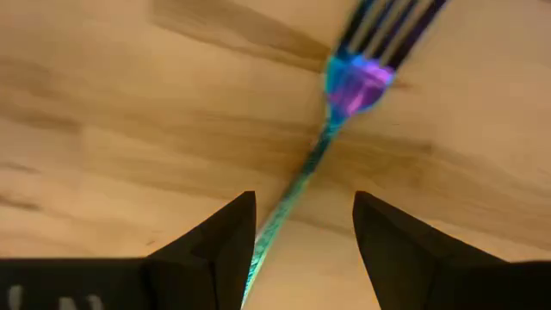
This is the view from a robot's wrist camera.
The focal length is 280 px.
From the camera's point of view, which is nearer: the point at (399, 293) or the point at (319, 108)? the point at (399, 293)
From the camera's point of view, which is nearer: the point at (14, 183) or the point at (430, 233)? the point at (430, 233)
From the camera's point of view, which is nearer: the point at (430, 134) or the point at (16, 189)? the point at (430, 134)
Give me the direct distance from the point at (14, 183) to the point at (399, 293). 0.179 meters
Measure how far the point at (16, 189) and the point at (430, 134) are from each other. 0.197 meters
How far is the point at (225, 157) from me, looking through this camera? 0.123 meters
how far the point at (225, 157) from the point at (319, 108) 0.046 meters
